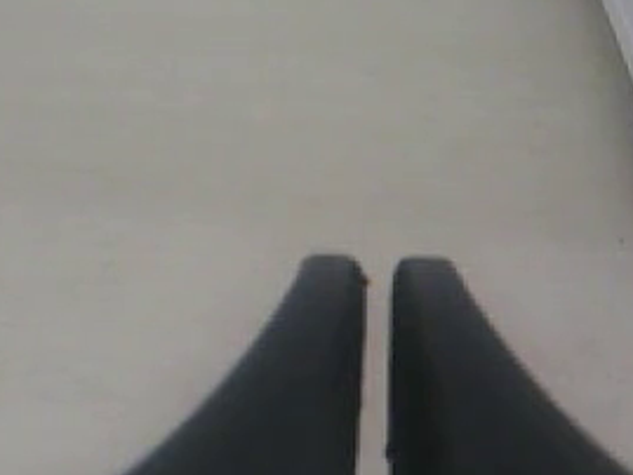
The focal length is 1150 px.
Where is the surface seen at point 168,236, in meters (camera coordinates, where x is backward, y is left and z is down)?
(-0.406, 0.051, -0.001)

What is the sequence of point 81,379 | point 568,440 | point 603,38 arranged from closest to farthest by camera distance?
point 568,440 < point 81,379 < point 603,38

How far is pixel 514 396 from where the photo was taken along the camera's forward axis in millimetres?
89

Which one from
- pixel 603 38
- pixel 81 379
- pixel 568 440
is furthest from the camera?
pixel 603 38

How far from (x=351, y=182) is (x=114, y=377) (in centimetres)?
11.9

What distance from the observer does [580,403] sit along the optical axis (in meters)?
0.356

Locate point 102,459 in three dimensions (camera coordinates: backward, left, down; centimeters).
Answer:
(-33.6, 5.8, 6.0)

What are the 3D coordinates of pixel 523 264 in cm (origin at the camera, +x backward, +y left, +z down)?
(-40.1, -7.1, 0.9)

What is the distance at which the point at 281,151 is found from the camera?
444 millimetres

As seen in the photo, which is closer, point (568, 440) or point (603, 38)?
point (568, 440)

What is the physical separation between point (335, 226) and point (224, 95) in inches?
3.60

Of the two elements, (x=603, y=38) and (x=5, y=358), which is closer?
(x=5, y=358)

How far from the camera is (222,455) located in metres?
0.080

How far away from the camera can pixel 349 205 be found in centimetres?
42.1

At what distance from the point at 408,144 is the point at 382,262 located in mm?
68

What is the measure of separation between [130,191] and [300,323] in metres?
0.330

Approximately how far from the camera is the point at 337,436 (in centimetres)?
8.6

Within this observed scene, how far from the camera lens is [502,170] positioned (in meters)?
0.441

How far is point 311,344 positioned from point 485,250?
1.033 ft

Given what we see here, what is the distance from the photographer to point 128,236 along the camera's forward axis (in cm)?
40.5

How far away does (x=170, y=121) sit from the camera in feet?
1.495

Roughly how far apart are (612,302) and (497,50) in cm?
15.8
